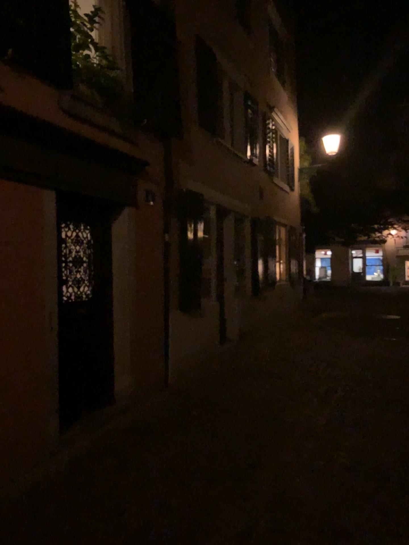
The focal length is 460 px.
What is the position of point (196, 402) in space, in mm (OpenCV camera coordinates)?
(-79, 1405, 4734)

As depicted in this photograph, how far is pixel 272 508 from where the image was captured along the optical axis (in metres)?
2.80

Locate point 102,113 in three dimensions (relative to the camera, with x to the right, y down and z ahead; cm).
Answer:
(-91, -138, 411)

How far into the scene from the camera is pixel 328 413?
4.36 m

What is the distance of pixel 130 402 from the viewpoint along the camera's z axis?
15.3 ft

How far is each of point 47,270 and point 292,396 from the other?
9.57 feet

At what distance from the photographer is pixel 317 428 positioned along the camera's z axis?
4012mm

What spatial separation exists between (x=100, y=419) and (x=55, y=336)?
1.07 metres

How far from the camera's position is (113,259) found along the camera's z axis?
14.8ft

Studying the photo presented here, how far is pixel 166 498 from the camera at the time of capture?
2951 mm

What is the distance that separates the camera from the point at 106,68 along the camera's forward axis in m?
4.11

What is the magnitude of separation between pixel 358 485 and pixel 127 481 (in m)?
1.55

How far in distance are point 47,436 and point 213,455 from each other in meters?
1.27

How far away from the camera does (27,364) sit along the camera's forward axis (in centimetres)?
330

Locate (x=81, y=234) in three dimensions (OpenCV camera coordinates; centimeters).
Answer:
(-112, -30, 419)

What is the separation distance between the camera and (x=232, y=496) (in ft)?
9.72
